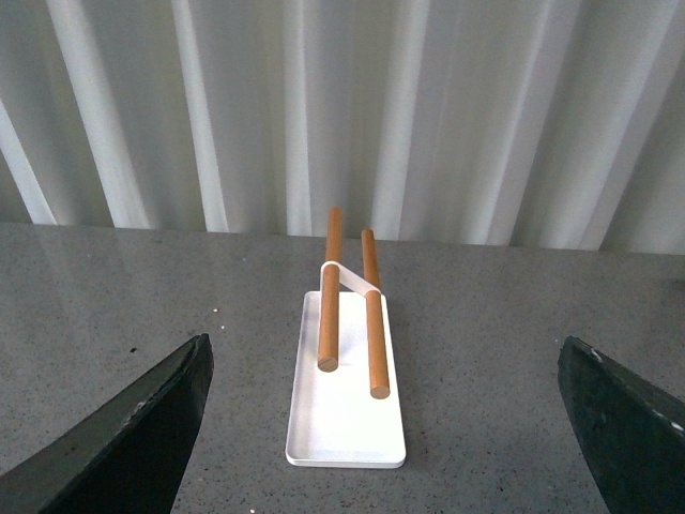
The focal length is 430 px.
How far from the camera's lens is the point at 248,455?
37.6 cm

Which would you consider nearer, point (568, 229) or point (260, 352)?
point (260, 352)

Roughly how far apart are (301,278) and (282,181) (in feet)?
0.609

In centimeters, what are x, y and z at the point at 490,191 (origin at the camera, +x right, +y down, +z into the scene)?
(23.5, -11.5, 67.4)

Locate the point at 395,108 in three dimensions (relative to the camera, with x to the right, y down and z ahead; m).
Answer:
(0.076, -0.222, 0.611)

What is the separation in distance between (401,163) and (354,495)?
463mm

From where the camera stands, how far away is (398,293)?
59.8 centimetres

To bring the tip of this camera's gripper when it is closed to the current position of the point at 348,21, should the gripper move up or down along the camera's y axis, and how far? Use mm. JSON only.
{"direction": "up", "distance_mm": 342}

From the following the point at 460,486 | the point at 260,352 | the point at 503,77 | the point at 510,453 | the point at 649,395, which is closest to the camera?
the point at 649,395

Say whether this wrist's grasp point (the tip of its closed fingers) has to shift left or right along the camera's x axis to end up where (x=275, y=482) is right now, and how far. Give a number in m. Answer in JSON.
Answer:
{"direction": "left", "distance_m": 0.065}

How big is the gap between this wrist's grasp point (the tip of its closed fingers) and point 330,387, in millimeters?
359

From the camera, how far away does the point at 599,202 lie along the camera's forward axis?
2.208 feet

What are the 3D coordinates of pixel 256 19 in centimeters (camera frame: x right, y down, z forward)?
(-11.7, -33.2, 57.8)

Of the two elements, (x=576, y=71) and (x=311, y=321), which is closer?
(x=311, y=321)

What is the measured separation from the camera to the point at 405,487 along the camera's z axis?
355 mm

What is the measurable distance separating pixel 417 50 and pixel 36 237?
66.3cm

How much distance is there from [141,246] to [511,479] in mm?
603

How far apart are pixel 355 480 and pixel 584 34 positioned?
0.613m

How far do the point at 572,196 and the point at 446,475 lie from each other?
51.7cm

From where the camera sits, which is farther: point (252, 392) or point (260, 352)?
point (260, 352)

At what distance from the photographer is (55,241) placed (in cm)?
69.0

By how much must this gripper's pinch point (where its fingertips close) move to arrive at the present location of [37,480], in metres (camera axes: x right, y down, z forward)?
(-0.051, 0.008, -0.043)

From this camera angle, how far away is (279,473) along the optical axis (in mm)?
362

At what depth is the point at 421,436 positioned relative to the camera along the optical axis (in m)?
0.398

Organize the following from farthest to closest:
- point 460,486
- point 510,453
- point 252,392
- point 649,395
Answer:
point 252,392
point 510,453
point 460,486
point 649,395

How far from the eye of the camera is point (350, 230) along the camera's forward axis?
0.755 metres

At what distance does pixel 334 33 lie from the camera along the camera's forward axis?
1.849ft
